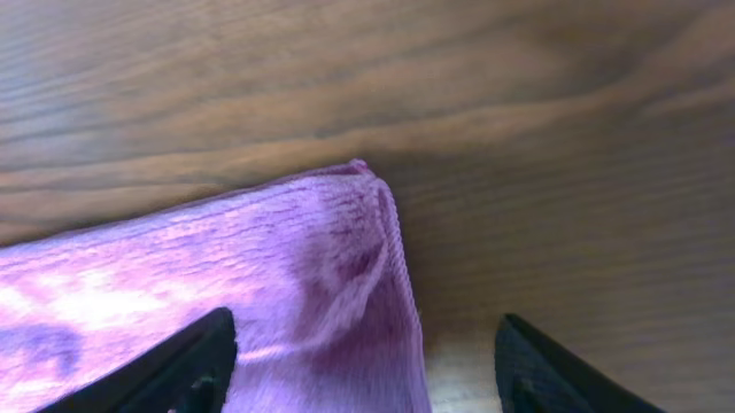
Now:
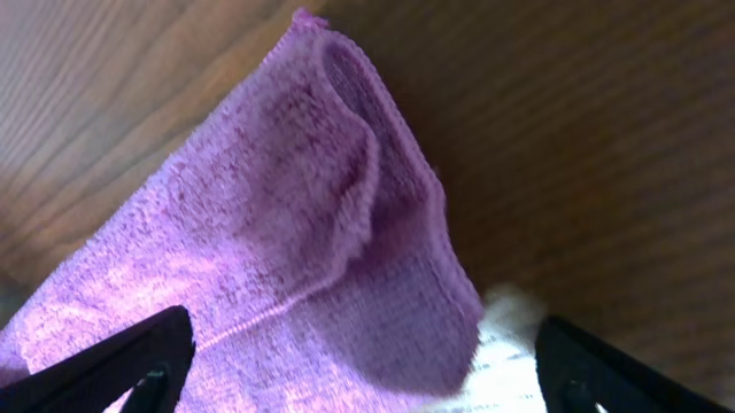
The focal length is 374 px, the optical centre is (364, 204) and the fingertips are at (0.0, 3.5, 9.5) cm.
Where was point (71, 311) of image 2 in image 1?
[11, 293]
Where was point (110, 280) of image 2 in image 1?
[84, 278]
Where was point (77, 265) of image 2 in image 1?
[53, 252]
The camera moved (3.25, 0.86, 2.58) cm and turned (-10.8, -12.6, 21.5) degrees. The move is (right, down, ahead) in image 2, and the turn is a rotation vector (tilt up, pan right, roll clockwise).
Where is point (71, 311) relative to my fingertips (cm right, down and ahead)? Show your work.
Match in image 1: (11, 293)
Lens distortion: small
Corrected for the turn = (11, 293) rotated by (10.8, 12.6, -21.5) degrees = (184, 301)
Shift in x = 184 − 71 = 113 px
Pixels from centre = 184 − 364 = -180 px
Depth = (focal length × move right − pixels from centre × move ahead) / shift = (374 × 3.25 − (-180) × 2.58) / 113 = (1215.5 − (-464.4)) / 113 = 1679.9 / 113 = 14.9 cm
Right of the camera = (x − centre x) × depth / focal length = (71 − 364) × 14.9 / 374 = -11.7 cm
Down from the camera = (y − centre y) × depth / focal length = (311 − 204) × 14.9 / 374 = 4.3 cm
Offset = (right, down, depth) − fingertips = (-11.7, 4.3, 14.9) − (0.0, 3.5, 9.5) = (-11.7, 0.8, 5.4) cm
Is that point where the fingertips would close? no
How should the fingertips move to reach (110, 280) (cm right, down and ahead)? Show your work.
Match in image 1: (84, 278)
Lens distortion: small
Corrected for the turn = (84, 278) rotated by (10.8, 12.6, -21.5) degrees = (228, 272)
Shift in x = 228 − 110 = 118 px
Pixels from centre = 228 − 364 = -136 px
Depth = (focal length × move right − pixels from centre × move ahead) / shift = (374 × 3.25 − (-136) × 2.58) / 118 = (1215.5 − (-350.88)) / 118 = 1566.38 / 118 = 13.3 cm
Right of the camera = (x − centre x) × depth / focal length = (110 − 364) × 13.3 / 374 = -9.0 cm
Down from the camera = (y − centre y) × depth / focal length = (280 − 204) × 13.3 / 374 = 2.7 cm
Offset = (right, down, depth) − fingertips = (-9.0, 2.7, 13.3) − (0.0, 3.5, 9.5) = (-9.0, -0.8, 3.8) cm
Is that point where the fingertips would close? no
